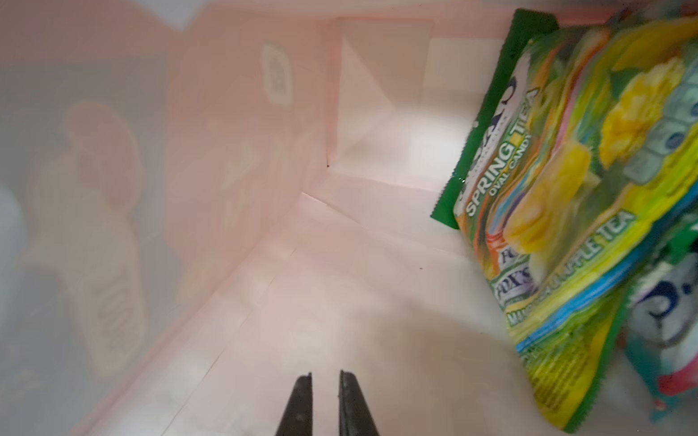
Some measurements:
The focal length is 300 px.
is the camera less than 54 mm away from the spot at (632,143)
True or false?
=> False
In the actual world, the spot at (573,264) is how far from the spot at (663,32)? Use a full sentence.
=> A string stretched from the spot at (573,264) to the spot at (663,32) would measure 83 mm.
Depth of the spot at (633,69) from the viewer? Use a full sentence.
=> The spot at (633,69) lies at roughly 119 mm from the camera.
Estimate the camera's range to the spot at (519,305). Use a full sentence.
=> The spot at (519,305) lies at roughly 163 mm from the camera.
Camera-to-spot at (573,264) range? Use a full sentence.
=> The range from the camera to the spot at (573,264) is 131 mm.
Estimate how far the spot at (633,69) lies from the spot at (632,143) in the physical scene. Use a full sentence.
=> The segment joining the spot at (632,143) and the spot at (633,69) has a length of 26 mm.
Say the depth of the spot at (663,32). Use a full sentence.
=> The spot at (663,32) lies at roughly 114 mm from the camera.
